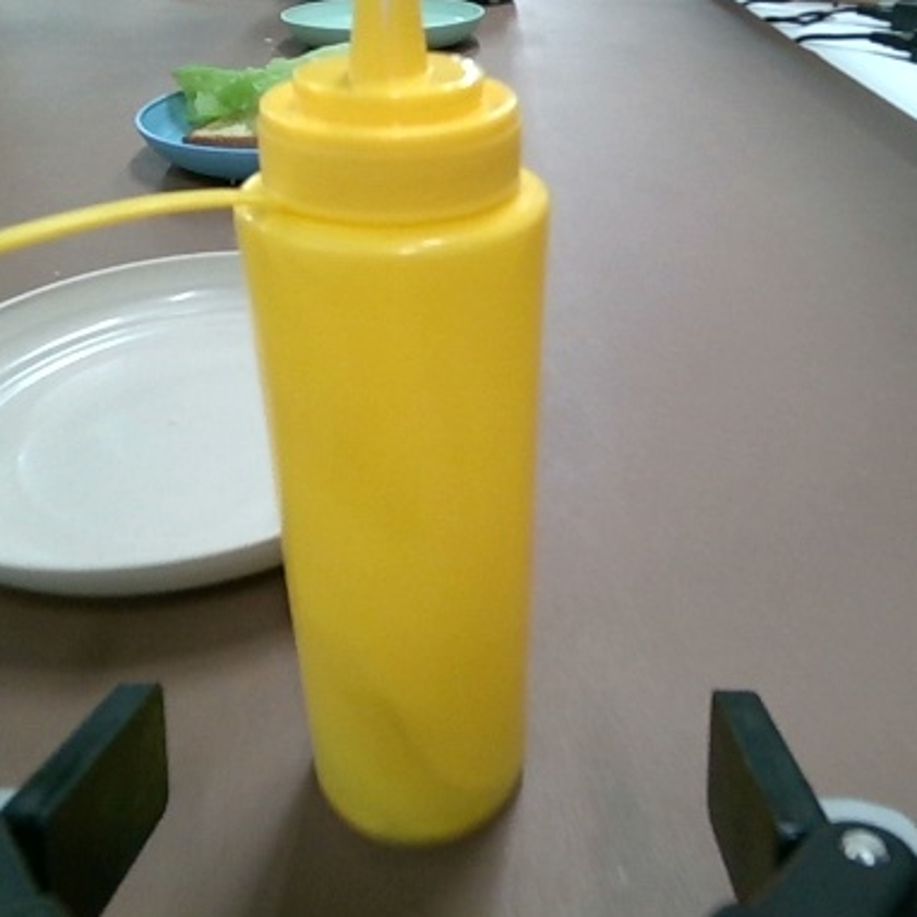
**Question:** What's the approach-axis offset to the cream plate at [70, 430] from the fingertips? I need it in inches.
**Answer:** roughly 6.0 in

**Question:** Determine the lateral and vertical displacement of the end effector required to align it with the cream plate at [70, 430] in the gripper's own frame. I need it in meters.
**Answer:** left by 0.135 m, then up by 0.022 m

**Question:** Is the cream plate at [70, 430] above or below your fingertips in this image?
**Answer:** above

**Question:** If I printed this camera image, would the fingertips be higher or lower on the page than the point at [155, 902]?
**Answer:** higher

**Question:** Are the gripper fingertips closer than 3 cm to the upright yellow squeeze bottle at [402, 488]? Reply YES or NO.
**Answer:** NO

